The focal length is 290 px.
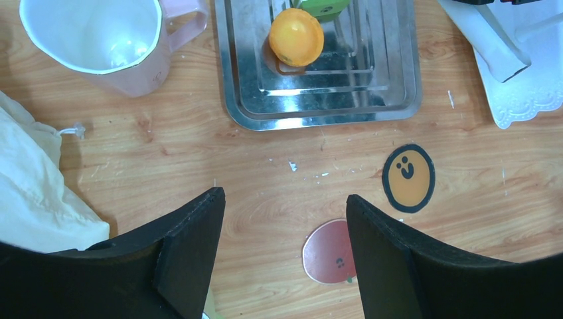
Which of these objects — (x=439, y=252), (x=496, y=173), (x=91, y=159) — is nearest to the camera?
(x=439, y=252)

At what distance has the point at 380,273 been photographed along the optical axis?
0.314 feet

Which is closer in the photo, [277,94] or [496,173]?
[277,94]

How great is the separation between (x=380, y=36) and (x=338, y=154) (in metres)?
0.167

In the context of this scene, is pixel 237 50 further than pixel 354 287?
No

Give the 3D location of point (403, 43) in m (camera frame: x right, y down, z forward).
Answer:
(0.156, -0.159, 0.380)

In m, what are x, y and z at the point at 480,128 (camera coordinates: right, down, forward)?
(0.286, -0.050, 0.418)

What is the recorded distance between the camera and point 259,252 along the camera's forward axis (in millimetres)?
331

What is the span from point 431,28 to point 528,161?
260 mm

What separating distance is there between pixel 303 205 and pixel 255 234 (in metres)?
0.066

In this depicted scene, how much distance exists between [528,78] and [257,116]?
430 mm

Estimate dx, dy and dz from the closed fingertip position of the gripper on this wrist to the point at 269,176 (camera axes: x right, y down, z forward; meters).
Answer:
(-0.019, -0.002, 0.186)

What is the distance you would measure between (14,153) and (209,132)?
0.163 metres

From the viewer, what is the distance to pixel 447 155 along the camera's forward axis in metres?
0.402

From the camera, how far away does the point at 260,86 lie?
0.333 m

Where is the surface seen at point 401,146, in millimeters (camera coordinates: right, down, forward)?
(153, -21, 382)

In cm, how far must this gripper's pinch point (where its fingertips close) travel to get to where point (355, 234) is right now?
4.0

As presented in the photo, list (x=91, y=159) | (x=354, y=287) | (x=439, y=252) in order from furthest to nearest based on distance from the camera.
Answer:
(x=354, y=287) > (x=91, y=159) > (x=439, y=252)

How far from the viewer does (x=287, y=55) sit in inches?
12.28

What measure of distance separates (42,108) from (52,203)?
0.098 meters

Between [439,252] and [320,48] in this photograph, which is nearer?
[439,252]

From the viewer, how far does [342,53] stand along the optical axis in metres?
0.362

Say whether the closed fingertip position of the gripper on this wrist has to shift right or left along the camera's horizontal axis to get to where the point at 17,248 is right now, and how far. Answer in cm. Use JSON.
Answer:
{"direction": "left", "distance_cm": 3.7}

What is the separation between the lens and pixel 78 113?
28.5 cm

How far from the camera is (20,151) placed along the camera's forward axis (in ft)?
0.743

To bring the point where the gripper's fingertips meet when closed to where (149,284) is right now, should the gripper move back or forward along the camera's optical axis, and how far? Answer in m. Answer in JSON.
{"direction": "back", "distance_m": 0.079}

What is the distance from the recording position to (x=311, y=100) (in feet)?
1.146
